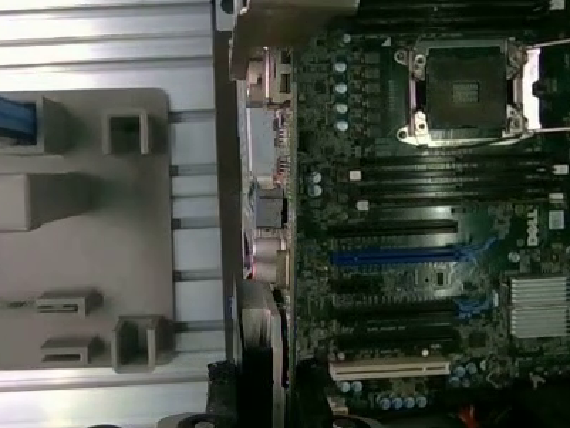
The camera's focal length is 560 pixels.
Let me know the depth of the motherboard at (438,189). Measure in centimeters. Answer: Approx. 41.6 cm.
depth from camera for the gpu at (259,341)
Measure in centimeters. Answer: Approx. 14.5 cm.
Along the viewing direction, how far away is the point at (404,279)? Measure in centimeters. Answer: Approx. 42.0 cm.
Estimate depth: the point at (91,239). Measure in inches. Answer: Approx. 16.1 in.
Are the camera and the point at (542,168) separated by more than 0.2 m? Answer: Yes.
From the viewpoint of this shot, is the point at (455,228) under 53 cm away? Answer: Yes.
